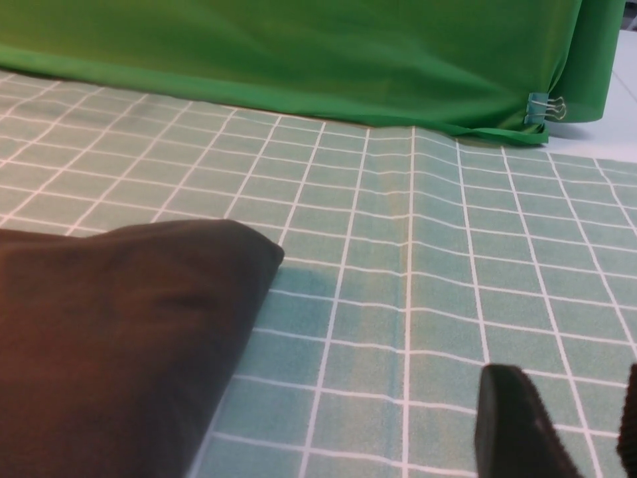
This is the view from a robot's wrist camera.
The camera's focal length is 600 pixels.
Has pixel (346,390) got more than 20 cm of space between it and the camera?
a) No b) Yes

b) Yes

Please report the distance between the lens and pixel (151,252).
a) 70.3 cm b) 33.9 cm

b) 33.9 cm

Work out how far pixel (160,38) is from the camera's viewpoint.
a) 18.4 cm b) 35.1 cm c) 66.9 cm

c) 66.9 cm

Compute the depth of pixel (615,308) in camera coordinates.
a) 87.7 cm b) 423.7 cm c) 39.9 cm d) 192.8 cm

c) 39.9 cm

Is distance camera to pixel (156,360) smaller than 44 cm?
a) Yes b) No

a) Yes

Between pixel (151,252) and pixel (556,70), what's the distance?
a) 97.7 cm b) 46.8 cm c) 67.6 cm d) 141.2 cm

b) 46.8 cm

